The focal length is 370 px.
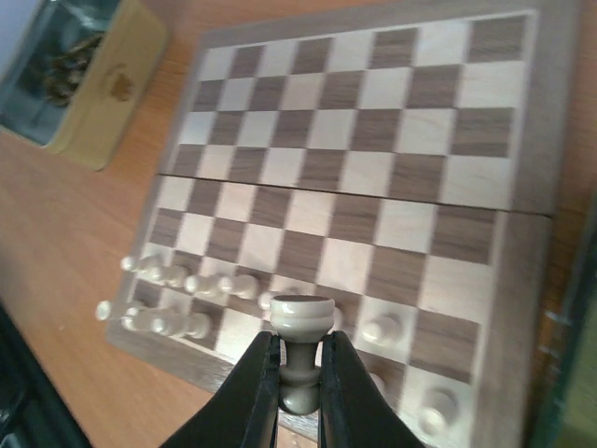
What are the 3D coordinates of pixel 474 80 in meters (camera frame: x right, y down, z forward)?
(0.103, -0.083, 0.211)

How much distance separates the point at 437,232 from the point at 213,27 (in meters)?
0.313

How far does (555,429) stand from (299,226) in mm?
159

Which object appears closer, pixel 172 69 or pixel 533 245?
pixel 533 245

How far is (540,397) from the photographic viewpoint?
16.3 cm

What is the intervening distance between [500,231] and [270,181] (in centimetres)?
14.6

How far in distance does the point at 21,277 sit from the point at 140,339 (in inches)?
9.35

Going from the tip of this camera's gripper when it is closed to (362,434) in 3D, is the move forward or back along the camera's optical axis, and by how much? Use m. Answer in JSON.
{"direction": "back", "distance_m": 0.045}

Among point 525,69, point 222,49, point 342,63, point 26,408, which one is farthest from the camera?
point 26,408

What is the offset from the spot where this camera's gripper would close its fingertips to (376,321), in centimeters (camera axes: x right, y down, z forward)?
(3.9, 1.8, 9.2)

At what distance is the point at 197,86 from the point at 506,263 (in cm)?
27.5

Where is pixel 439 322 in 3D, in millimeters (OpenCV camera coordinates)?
(73, 52, 187)

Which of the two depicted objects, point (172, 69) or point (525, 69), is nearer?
point (525, 69)

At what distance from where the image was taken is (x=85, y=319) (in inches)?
13.53

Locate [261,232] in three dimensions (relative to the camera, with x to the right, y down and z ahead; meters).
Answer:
(-0.025, 0.007, 0.250)

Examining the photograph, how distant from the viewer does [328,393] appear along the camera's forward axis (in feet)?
0.219

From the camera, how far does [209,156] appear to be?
0.290m

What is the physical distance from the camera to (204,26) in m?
0.377

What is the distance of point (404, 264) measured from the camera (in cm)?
20.2

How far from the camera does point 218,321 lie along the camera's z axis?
24.8cm

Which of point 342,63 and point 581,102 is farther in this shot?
point 342,63

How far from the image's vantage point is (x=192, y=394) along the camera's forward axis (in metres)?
0.270

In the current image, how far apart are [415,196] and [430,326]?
72 millimetres

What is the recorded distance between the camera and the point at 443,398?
17.5 cm

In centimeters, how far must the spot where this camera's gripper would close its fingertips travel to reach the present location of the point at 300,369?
0.8

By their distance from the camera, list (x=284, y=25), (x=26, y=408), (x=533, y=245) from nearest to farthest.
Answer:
(x=533, y=245), (x=284, y=25), (x=26, y=408)

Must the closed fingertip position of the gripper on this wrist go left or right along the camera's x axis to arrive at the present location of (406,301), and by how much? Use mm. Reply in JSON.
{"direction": "right", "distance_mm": 57}
